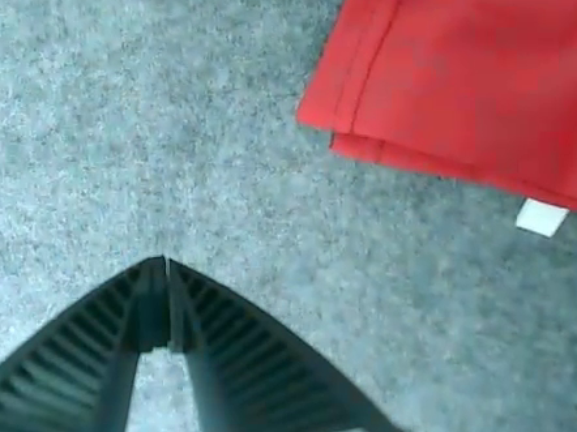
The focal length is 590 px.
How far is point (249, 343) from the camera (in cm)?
10.4
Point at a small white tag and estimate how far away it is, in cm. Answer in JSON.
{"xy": [542, 217], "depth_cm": 22.2}
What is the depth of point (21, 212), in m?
0.241
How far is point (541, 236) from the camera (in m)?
0.224
